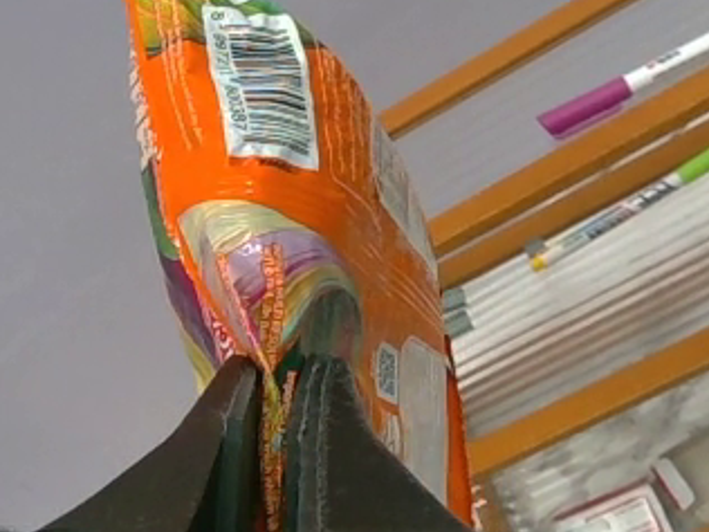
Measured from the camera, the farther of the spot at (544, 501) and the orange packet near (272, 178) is the spot at (544, 501).
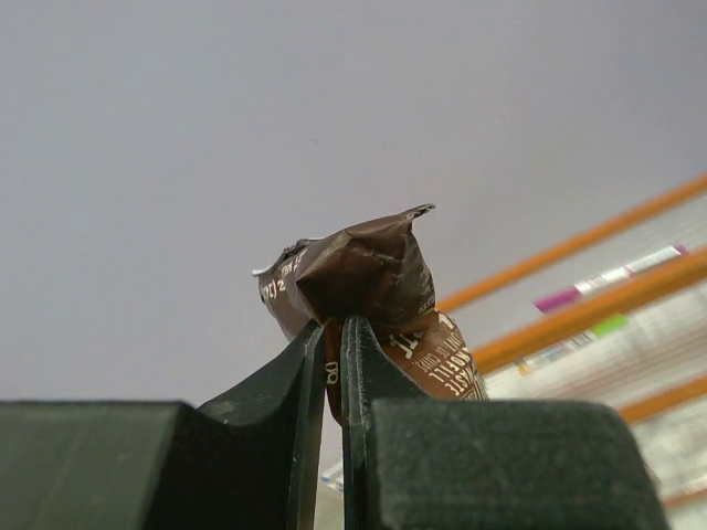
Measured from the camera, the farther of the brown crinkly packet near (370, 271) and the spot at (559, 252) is the spot at (559, 252).
